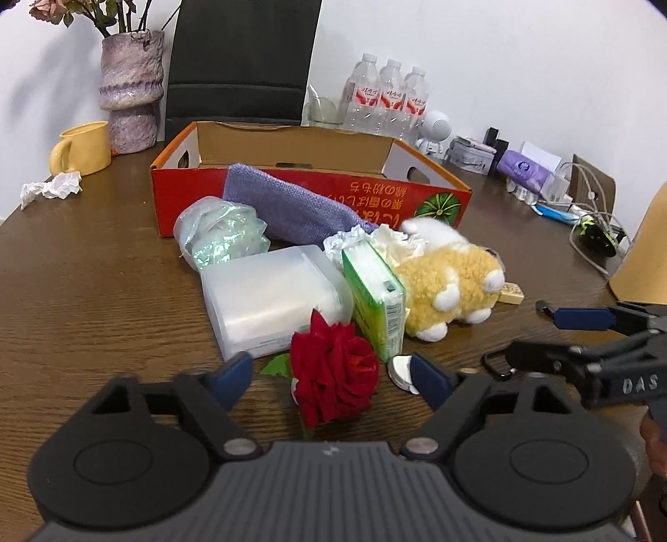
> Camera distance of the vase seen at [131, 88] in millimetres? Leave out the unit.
385
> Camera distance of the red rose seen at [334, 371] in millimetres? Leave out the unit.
132
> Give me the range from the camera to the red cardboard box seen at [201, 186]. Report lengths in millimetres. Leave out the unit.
242
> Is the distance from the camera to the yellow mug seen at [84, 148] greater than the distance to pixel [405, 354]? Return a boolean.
True
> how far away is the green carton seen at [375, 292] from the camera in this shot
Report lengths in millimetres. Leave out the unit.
163
